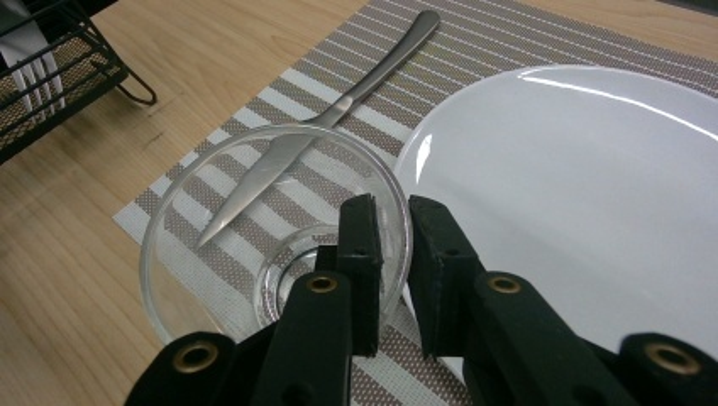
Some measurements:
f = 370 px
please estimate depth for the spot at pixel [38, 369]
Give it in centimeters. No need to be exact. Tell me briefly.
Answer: The range from the camera to the spot at pixel [38, 369] is 17 cm.
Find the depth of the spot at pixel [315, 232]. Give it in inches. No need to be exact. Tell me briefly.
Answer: Seen from the camera, the spot at pixel [315, 232] lies at a depth of 7 in.
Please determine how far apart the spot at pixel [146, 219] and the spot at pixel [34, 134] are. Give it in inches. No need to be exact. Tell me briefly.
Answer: Between the spot at pixel [146, 219] and the spot at pixel [34, 134], the distance is 3 in.
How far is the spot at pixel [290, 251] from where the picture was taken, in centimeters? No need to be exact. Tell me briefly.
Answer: The camera is separated from the spot at pixel [290, 251] by 18 cm.
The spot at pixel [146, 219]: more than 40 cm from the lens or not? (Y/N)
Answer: N
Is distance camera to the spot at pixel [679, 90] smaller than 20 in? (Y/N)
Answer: Y
